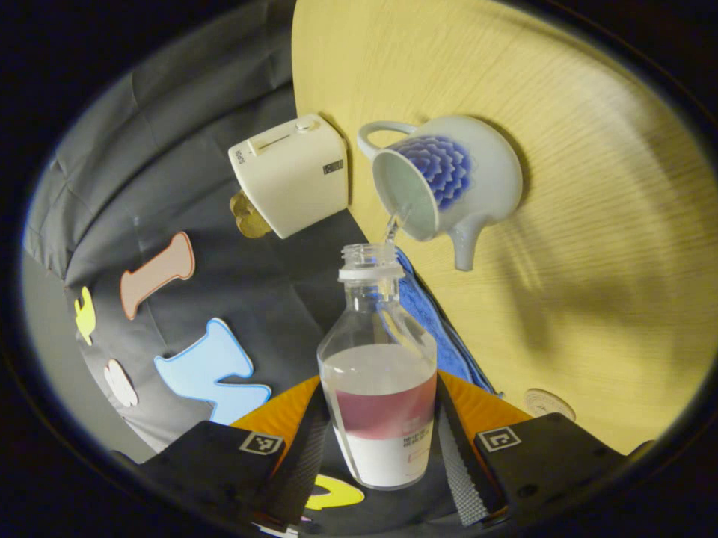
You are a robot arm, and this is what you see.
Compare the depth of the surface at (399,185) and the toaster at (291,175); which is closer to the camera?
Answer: It's the surface at (399,185).
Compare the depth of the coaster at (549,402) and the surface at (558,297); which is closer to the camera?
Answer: It's the surface at (558,297).
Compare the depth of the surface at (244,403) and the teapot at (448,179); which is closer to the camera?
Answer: It's the teapot at (448,179).
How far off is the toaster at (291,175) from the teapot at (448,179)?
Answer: About 26.9 cm, straight-line.
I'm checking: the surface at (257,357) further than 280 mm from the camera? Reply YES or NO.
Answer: YES.
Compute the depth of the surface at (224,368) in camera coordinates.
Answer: 41.6 cm or so.
